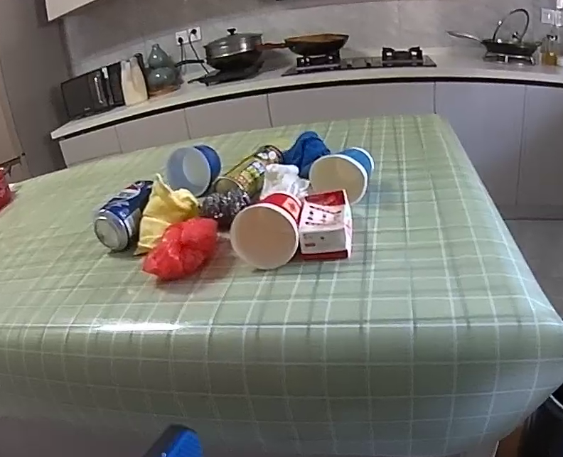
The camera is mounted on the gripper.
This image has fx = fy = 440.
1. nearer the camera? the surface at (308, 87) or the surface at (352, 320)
the surface at (352, 320)
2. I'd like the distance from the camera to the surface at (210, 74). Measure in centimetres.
roughly 222 centimetres
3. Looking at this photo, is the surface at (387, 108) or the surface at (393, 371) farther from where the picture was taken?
the surface at (387, 108)
